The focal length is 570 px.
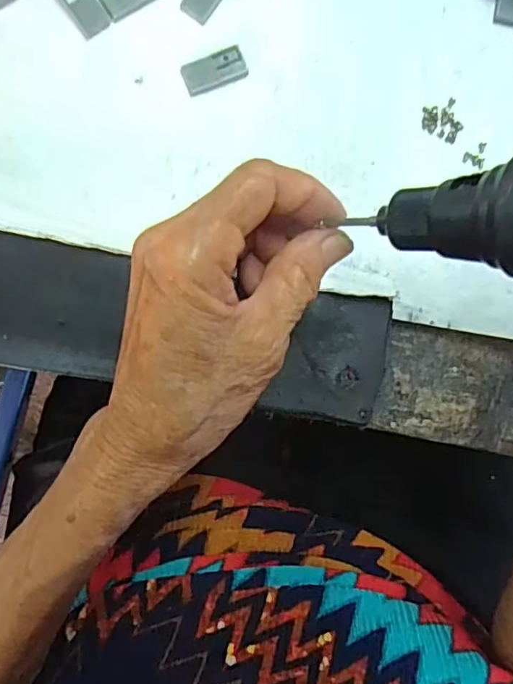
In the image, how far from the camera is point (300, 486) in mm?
372

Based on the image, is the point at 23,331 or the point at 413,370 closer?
the point at 23,331

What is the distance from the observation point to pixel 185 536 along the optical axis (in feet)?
0.971

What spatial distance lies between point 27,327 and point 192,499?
0.147 m

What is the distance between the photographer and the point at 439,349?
26.7 cm

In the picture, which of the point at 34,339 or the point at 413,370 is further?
the point at 413,370

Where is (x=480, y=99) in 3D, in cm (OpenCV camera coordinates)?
(10.5, -11.4, 26.9)

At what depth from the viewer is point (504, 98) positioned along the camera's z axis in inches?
10.62

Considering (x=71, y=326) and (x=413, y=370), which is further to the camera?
(x=413, y=370)

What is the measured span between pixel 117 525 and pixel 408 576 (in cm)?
18.4

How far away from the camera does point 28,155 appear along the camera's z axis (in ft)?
0.798

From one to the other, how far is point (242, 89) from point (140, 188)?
6.4 centimetres

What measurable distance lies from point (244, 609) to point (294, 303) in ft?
0.464

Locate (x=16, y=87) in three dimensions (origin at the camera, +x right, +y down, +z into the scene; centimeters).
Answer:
(-10.3, -10.8, 24.5)

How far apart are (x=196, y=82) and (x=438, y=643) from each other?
26.4cm

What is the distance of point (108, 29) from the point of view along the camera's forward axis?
0.822ft

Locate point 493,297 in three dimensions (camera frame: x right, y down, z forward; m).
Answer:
(0.110, -0.020, 0.263)

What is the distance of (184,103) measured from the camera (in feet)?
0.834

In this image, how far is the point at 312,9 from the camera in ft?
0.861

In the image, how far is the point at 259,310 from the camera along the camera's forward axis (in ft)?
0.626
